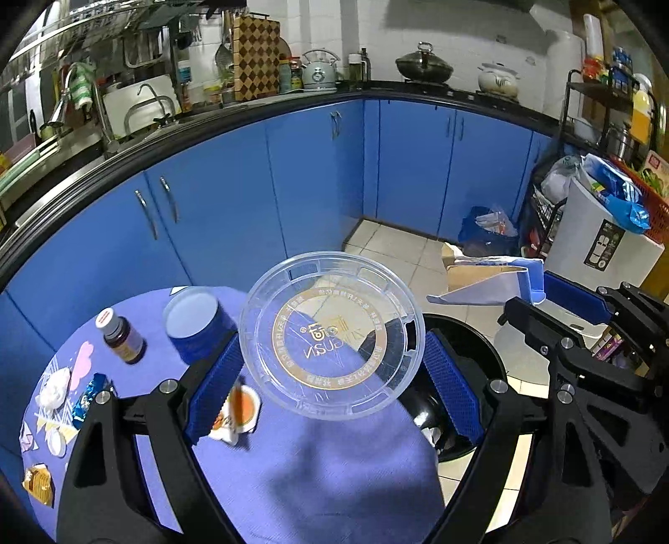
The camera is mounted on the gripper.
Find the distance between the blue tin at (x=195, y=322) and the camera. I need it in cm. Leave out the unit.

22.4

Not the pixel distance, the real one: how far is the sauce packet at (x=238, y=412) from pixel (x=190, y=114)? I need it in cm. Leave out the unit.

105.3

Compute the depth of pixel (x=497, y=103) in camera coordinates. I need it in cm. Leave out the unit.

90.6

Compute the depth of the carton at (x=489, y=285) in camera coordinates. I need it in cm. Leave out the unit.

13.0

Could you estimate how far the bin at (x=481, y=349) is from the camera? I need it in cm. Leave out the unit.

32.4

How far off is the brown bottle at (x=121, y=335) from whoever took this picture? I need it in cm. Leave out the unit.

21.4

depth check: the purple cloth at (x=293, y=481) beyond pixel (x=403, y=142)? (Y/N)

N.

